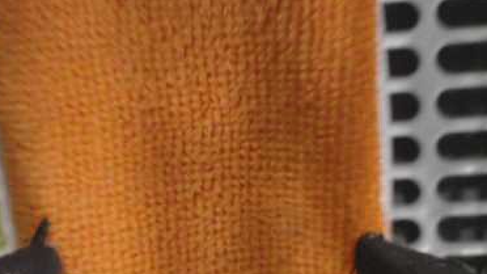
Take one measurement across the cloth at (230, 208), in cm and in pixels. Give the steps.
Actual span ≈ 7.4 cm
Endpoints: (16, 214), (378, 204)
Span in pixels = sqrt((378 - 16)^2 + (214 - 204)^2) = 362 px
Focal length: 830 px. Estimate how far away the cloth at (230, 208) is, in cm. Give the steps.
Distance from the camera = focal length * actual span / span in pixels = 830 * 7.4 / 362 = 17.0 cm
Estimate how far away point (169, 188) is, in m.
0.171
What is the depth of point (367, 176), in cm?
17.0
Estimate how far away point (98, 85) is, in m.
0.162
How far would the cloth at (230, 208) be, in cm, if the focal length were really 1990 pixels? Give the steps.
Distance from the camera = focal length * actual span / span in pixels = 1990 * 7.4 / 362 = 40.7 cm
